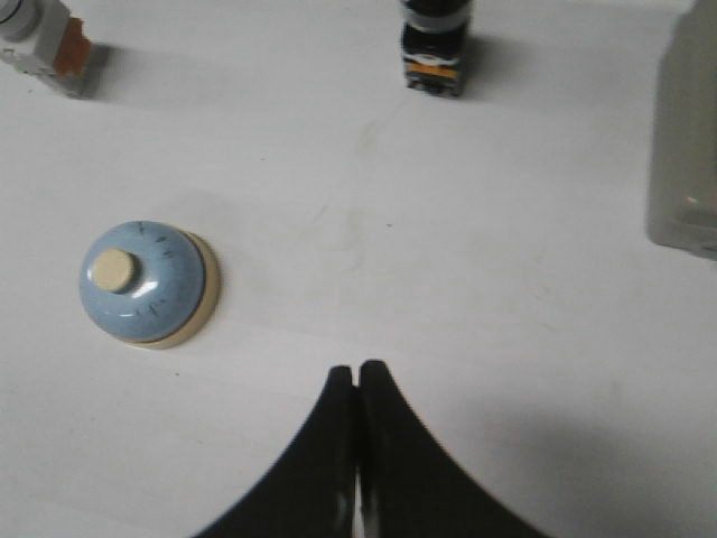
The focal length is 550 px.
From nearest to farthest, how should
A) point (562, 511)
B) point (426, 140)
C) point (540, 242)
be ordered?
point (562, 511), point (540, 242), point (426, 140)

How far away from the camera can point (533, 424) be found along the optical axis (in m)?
0.250

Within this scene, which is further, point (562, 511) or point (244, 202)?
point (244, 202)

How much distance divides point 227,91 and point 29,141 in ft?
0.394

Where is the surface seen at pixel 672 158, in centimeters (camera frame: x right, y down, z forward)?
(13.6, -4.2, 23.9)

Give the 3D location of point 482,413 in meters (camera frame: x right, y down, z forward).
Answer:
(0.059, 0.072, 0.254)

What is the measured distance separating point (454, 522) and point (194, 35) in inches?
12.91

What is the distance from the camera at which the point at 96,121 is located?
1.054 ft

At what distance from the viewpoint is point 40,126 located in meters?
0.325

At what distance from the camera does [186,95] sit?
1.043 ft

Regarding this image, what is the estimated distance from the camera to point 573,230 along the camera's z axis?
270 millimetres

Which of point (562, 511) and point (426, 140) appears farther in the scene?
point (426, 140)

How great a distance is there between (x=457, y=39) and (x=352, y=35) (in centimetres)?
8.0

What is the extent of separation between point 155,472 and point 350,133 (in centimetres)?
19.6

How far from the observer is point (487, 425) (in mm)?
253

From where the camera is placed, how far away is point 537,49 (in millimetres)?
298

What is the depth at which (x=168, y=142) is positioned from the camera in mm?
311

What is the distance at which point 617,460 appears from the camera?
242 millimetres

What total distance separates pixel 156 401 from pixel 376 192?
0.153 m

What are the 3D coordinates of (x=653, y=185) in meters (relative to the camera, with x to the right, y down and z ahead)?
(0.140, -0.033, 0.261)

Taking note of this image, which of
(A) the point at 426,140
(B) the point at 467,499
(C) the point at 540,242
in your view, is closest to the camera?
(B) the point at 467,499

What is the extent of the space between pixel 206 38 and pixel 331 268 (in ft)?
0.525

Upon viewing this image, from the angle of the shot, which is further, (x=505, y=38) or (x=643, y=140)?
(x=505, y=38)
